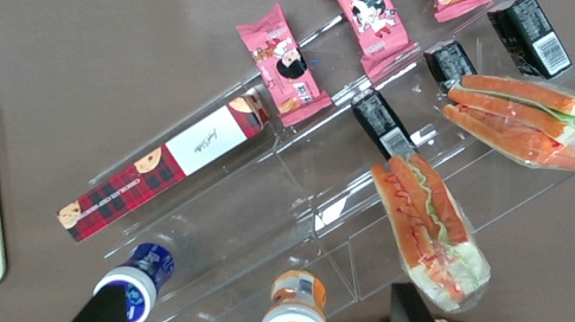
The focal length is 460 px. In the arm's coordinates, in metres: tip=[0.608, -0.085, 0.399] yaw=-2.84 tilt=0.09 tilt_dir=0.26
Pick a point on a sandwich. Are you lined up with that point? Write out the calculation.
Sandwich: pixel (530, 123)
Going straight down, the gripper lands at: (316, 134)
Error right in the image ≈ 0.156 m
Error up in the image ≈ 0.035 m
Image right, in the arm's axes = (cos(yaw), sin(yaw)) = (cos(-2.84), sin(-2.84)) = (-0.955, -0.297)
Image up, in the arm's axes = (-sin(yaw), cos(yaw)) = (0.297, -0.955)
Move = error right × image right + error up × image up = 0.156 × (-0.955, -0.297) + 0.035 × (0.297, -0.955) = (-0.139, -0.080) m
Goal = tip + move = (0.608, -0.085) + (-0.139, -0.080) = (0.469, -0.165) m
Distance to move = √((-0.139)² + (-0.080)²) = 0.160 m
Lined up (within 0.02 m)? 0.160 ≥ 0.02, so no
